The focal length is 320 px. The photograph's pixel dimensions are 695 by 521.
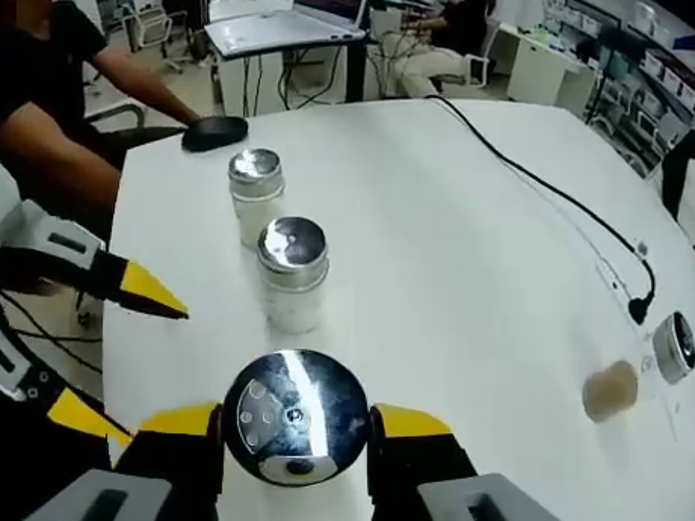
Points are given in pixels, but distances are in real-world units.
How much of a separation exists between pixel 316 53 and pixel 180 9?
205.3 centimetres

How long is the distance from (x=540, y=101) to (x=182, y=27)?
402.9 cm

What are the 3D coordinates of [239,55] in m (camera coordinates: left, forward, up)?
(0.159, 0.410, 0.332)

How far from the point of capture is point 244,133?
41.6 centimetres

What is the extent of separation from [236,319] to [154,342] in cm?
7.5

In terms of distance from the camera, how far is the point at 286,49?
0.438 meters

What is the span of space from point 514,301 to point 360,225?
18.1 centimetres

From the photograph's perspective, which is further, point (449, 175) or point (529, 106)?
point (529, 106)

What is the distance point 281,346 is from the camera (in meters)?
0.241

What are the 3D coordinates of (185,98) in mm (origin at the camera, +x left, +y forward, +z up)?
(1283, 2120, 1356)

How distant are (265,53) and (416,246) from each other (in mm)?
395

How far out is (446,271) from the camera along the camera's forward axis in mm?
307

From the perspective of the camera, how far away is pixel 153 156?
15.34 inches

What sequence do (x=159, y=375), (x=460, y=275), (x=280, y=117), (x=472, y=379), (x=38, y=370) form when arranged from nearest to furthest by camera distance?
1. (x=38, y=370)
2. (x=159, y=375)
3. (x=472, y=379)
4. (x=460, y=275)
5. (x=280, y=117)

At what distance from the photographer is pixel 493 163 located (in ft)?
1.476

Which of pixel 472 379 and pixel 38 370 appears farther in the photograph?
pixel 472 379

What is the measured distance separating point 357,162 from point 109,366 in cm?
36.8

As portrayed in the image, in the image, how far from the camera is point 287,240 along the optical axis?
0.193m

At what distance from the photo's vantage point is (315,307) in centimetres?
22.6

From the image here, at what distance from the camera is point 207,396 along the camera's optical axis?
0.675ft

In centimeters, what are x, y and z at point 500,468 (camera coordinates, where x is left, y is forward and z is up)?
(-13.0, 19.1, -16.1)

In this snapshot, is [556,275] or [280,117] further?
[280,117]

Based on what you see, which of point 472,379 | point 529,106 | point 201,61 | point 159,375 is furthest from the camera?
point 201,61
